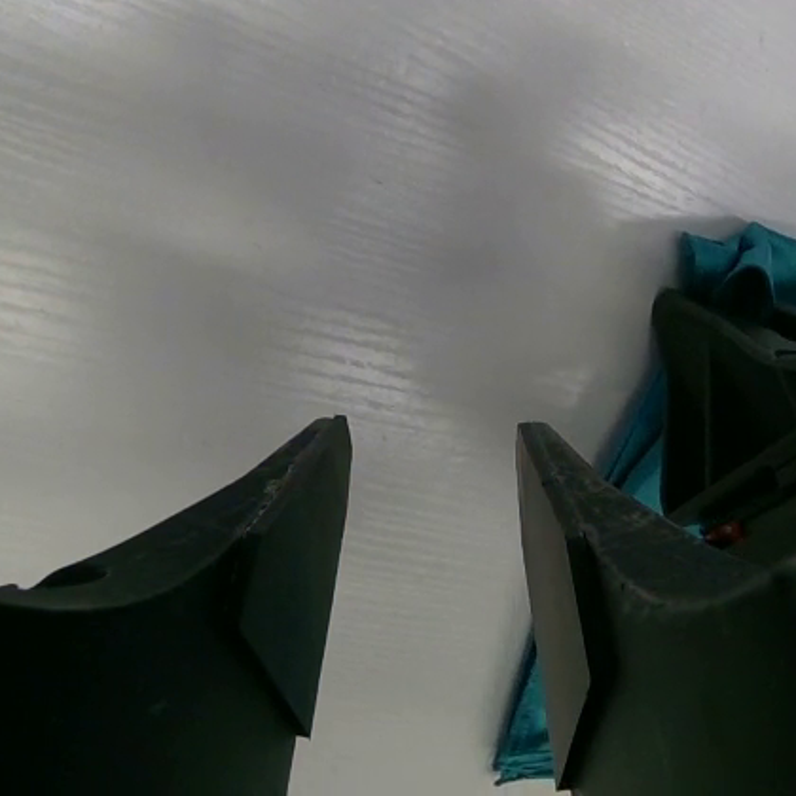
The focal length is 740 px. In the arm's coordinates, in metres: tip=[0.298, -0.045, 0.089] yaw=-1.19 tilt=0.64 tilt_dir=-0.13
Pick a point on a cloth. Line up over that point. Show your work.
Cloth: at (755, 270)
Where the gripper would land: (346, 320)
Gap right in the image: about 0.134 m
Gap up in the image: about 0.008 m
Image right, in the arm's axes = (cos(yaw), sin(yaw)) = (cos(-1.19), sin(-1.19)) = (0.372, -0.928)
Image up, in the arm's axes = (-sin(yaw), cos(yaw)) = (0.928, 0.372)
Move = gap right * image right + gap up * image up = 0.134 * (0.372, -0.928) + 0.008 * (0.928, 0.372) = (0.057, -0.121) m
Target = tip + move = (0.298, -0.045) + (0.057, -0.121) = (0.355, -0.166) m
Distance to move = sqrt(0.057^2 + (-0.121)^2) = 0.134 m
Lined up to begin with (within 0.02 m)? 0.134 >= 0.02, so no
